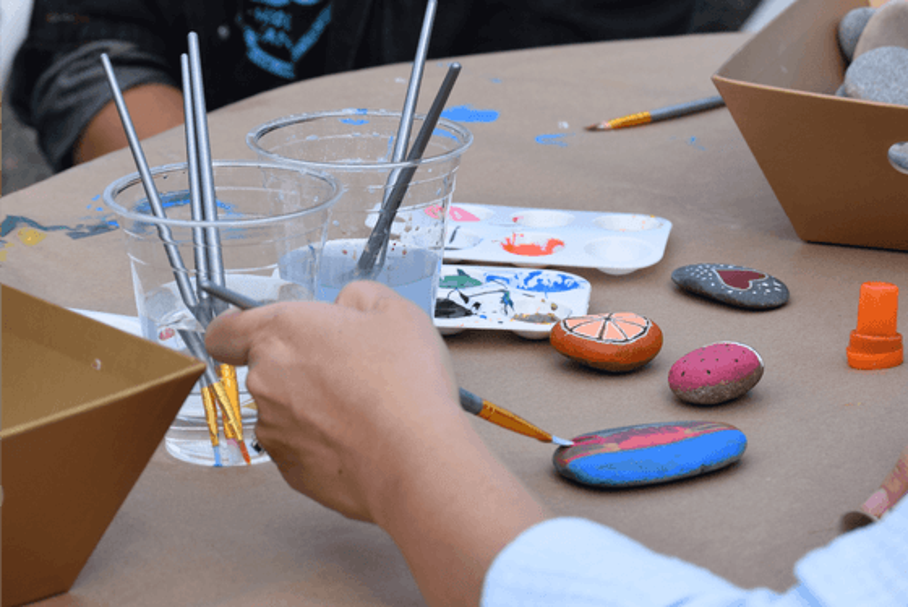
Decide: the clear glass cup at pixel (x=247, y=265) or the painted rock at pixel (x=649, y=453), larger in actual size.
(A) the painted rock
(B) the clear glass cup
B
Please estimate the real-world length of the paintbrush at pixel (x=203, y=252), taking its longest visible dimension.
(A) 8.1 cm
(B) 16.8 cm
B
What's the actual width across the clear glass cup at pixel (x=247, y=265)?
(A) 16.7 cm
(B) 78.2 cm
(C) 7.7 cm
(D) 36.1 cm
C
